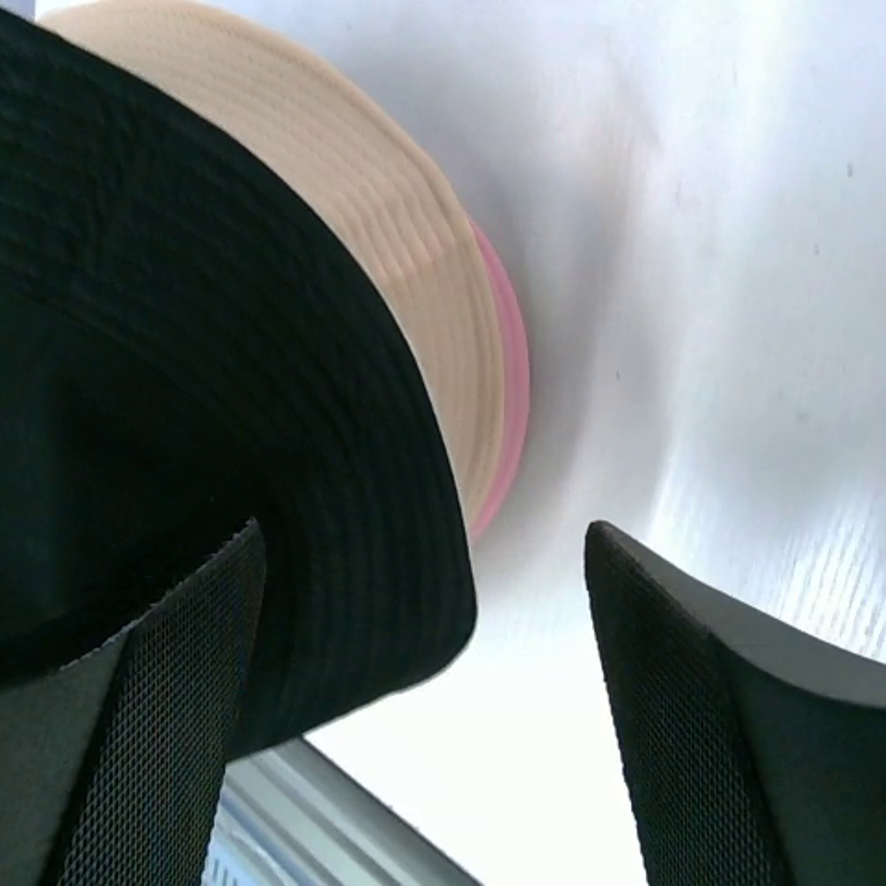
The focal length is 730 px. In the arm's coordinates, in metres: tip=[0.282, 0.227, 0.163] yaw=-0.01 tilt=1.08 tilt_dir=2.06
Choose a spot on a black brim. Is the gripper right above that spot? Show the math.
Black brim: at (111, 333)
Where the gripper would land: (717, 494)
Gap right in the image ≈ -0.051 m
Gap up in the image ≈ 0.041 m
Image right, in the arm's axes = (cos(yaw), sin(yaw)) = (cos(-0.01), sin(-0.01)) = (1.000, -0.010)
Image up, in the arm's axes = (-sin(yaw), cos(yaw)) = (0.010, 1.000)
Move = gap right × image right + gap up × image up = -0.051 × (1.000, -0.010) + 0.041 × (0.010, 1.000) = (-0.051, 0.042) m
Target = tip + move = (0.282, 0.227) + (-0.051, 0.042) = (0.231, 0.269) m
Length of the move = √((-0.051)² + 0.042²) = 0.066 m
Lined up (within 0.02 m)? 0.066 ≥ 0.02, so no
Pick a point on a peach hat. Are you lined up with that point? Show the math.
Peach hat: at (388, 222)
Where the gripper would land: (717, 494)
Gap right in the image ≈ -0.064 m
Gap up in the image ≈ 0.087 m
Image right, in the arm's axes = (cos(yaw), sin(yaw)) = (cos(-0.01), sin(-0.01)) = (1.000, -0.010)
Image up, in the arm's axes = (-sin(yaw), cos(yaw)) = (0.010, 1.000)
Move = gap right × image right + gap up × image up = -0.064 × (1.000, -0.010) + 0.087 × (0.010, 1.000) = (-0.063, 0.088) m
Target = tip + move = (0.282, 0.227) + (-0.063, 0.088) = (0.219, 0.315) m
Length of the move = √((-0.063)² + 0.088²) = 0.108 m
Lined up (within 0.02 m)? 0.108 ≥ 0.02, so no
